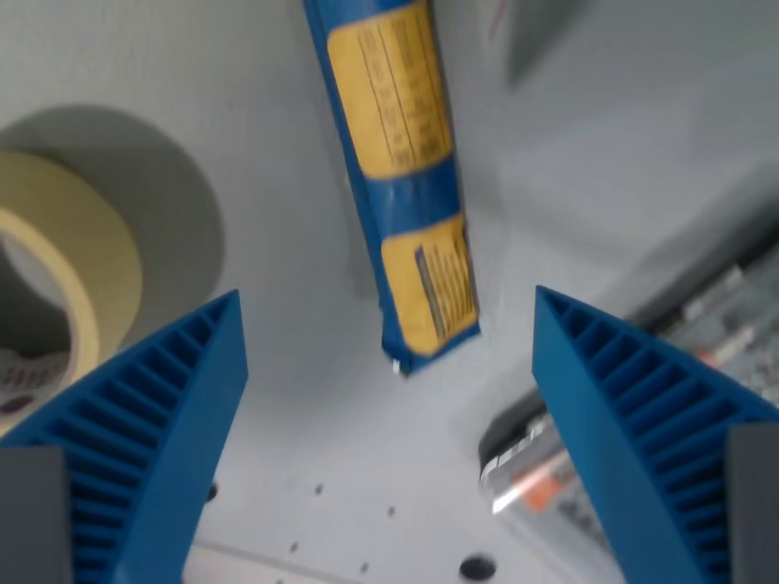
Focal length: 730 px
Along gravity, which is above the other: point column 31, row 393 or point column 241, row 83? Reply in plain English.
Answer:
The one that's higher is point column 31, row 393.
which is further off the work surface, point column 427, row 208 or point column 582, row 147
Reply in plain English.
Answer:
The one that's higher is point column 427, row 208.
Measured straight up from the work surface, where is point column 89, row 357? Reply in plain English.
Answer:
Measured up from the work surface, point column 89, row 357 is at 0.049 m.
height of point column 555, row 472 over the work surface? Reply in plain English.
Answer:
Relative to the work surface, the height of point column 555, row 472 is 0.018 m.
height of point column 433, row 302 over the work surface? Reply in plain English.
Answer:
Measured up from the work surface, point column 433, row 302 is at 0.028 m.
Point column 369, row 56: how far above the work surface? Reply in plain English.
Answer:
Point column 369, row 56 is 0.031 m above the work surface.
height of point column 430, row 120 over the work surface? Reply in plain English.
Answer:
Measured up from the work surface, point column 430, row 120 is at 0.028 m.
